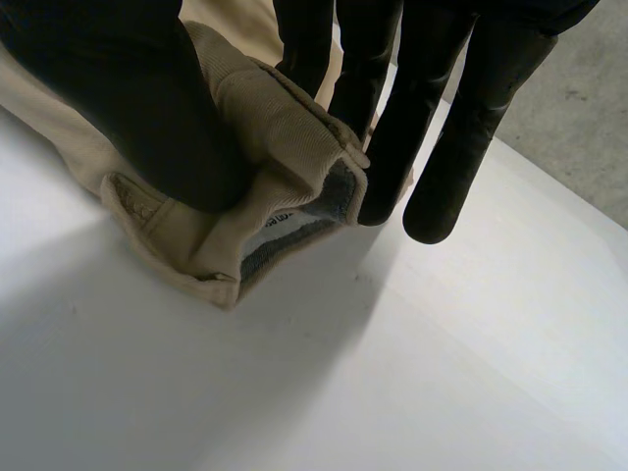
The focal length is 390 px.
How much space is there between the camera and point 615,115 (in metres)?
0.554

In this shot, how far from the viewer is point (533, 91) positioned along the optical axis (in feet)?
1.909

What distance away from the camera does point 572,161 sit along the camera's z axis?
599 mm

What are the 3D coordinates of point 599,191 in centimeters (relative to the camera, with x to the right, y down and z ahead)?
(45.3, -6.4, 60.1)

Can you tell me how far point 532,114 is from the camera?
1.951ft

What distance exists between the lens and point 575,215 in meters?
0.529

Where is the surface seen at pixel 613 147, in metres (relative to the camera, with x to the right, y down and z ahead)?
(0.452, -0.126, 0.571)

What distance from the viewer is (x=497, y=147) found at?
58.2cm

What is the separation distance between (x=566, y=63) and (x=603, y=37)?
0.157 feet

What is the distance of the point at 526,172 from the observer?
1.837 feet

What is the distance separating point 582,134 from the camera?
1.900 feet

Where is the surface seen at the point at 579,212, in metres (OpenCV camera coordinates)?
(0.385, -0.028, 0.549)

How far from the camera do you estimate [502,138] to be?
623 millimetres
